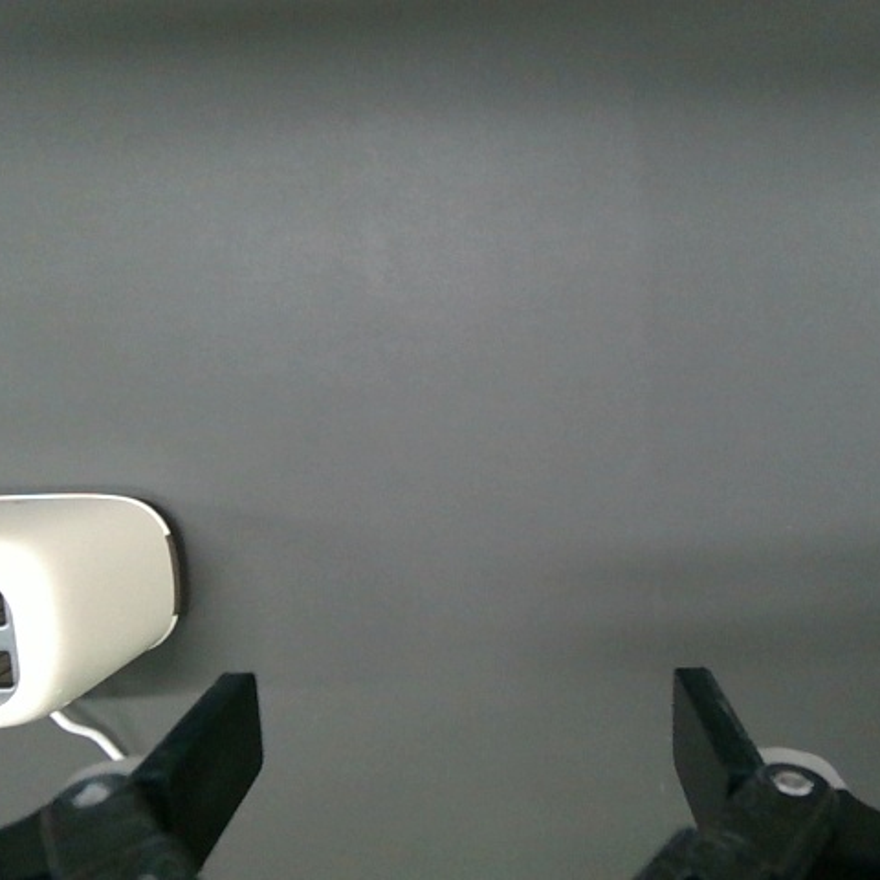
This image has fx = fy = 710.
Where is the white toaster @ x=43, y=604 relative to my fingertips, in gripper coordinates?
left by 28.9 centimetres, then down by 6.2 centimetres, then forward by 27.8 centimetres

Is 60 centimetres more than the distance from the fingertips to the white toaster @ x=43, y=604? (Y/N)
Y

